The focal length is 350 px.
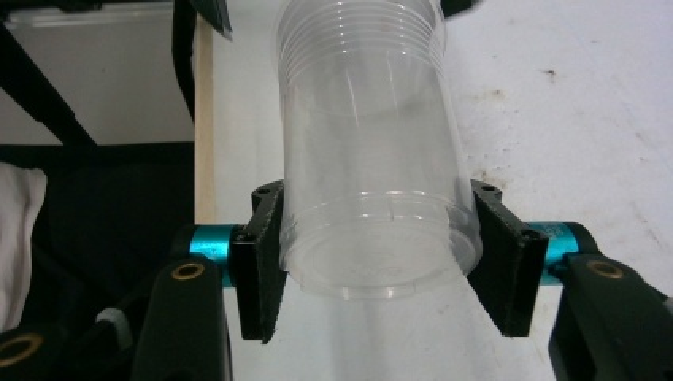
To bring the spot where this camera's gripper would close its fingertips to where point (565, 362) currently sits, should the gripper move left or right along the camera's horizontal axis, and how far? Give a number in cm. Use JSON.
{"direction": "right", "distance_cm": 3.5}

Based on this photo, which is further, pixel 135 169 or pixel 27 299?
pixel 135 169

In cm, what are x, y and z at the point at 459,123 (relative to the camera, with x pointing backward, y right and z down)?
(-24.4, 8.7, -4.7)

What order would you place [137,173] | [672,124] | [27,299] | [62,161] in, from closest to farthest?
[672,124] → [27,299] → [137,173] → [62,161]

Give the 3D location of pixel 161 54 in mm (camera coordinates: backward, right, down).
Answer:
(-1016, -519, -401)

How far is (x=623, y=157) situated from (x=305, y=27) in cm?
24.4

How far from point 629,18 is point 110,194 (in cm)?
51.4

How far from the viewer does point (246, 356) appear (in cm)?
17.8

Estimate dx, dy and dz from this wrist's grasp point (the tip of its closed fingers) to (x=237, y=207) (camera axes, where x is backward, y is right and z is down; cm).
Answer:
(-10.3, -7.0, 0.4)

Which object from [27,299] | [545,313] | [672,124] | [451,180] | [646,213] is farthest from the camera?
[27,299]

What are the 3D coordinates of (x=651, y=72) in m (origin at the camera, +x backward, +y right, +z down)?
(-0.266, 0.244, -0.091)

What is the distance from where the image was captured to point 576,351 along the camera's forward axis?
0.205 ft

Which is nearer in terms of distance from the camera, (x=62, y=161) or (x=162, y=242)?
(x=162, y=242)

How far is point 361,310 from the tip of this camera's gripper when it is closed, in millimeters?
96

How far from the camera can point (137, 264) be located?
1.095ft

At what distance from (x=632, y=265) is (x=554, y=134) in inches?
3.73

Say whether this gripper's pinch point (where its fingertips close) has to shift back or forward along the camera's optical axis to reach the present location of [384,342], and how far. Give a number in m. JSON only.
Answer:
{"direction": "forward", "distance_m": 0.069}

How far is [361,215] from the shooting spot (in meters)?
0.070

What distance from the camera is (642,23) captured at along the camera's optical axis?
0.290 m

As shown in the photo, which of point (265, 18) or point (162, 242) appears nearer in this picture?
point (265, 18)

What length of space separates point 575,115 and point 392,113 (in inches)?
9.13

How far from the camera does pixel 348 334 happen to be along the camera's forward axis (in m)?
0.183

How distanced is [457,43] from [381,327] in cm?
22.8

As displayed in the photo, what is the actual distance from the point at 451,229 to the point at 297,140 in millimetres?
42

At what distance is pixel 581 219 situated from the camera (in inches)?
8.31

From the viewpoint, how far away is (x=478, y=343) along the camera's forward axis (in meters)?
0.180

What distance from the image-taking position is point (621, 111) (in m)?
0.248
